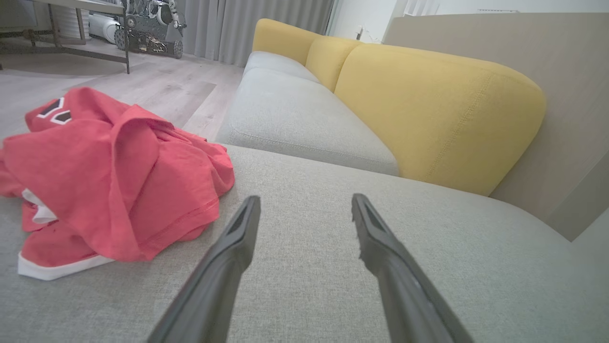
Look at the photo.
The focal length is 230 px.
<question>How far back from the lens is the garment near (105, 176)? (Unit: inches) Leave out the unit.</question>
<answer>6.6</answer>
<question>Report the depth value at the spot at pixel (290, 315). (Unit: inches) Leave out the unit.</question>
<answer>7.7</answer>
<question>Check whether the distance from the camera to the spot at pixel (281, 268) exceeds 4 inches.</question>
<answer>Yep.</answer>
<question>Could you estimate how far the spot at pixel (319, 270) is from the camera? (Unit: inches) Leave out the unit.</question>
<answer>9.4</answer>
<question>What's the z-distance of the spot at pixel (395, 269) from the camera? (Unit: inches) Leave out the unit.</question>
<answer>2.7</answer>
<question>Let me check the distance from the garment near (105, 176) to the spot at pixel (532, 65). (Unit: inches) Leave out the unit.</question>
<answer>44.2</answer>
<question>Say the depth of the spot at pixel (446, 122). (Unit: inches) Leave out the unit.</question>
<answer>25.6</answer>
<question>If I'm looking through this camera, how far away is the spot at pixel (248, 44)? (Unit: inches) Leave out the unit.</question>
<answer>126.2</answer>
